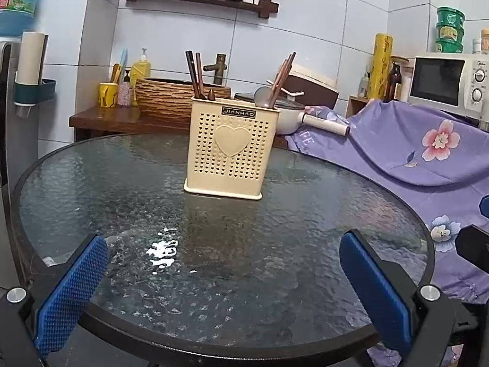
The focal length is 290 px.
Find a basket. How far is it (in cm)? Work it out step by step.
Position in the image: (231, 134)
Opposite edges: (224, 196), (235, 101)
Apparent span = √((235 - 224)² + (196 - 101)²) = 96 px
True span ≈ 16.0 cm
Distance = focal length · true span / apparent span = 290 · 16.0 / 96 = 48.3 cm
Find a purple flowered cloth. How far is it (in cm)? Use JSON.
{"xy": [428, 157], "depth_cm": 82.5}
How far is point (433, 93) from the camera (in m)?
0.973
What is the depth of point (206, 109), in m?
0.446
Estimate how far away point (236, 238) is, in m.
0.365
